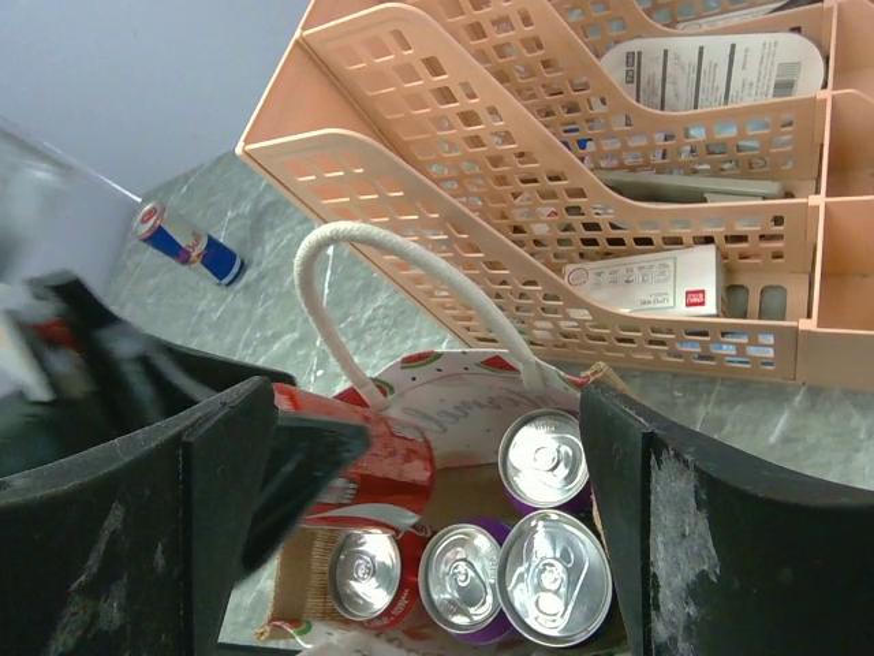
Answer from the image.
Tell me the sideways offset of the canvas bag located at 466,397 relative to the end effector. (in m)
0.015 meters to the right
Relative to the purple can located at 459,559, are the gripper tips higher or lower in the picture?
higher
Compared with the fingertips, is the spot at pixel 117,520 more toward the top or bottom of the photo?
bottom
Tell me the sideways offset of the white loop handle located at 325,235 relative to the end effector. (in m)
0.054 meters to the left
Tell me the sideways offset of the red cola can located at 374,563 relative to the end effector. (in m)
0.040 meters to the left
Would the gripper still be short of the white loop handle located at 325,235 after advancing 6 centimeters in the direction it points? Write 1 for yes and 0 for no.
1
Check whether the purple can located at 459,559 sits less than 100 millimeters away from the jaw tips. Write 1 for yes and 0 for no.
0
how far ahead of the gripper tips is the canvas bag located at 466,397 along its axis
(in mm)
110 millimeters
